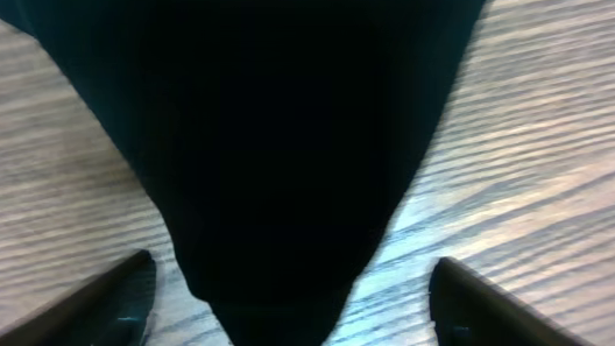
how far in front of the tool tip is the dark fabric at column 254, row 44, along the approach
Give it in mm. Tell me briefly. 25 millimeters or so.
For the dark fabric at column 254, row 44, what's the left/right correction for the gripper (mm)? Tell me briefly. From here, 10 millimeters to the left.
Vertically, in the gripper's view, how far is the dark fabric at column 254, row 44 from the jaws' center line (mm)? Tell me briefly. Around 51 millimeters up, I think.
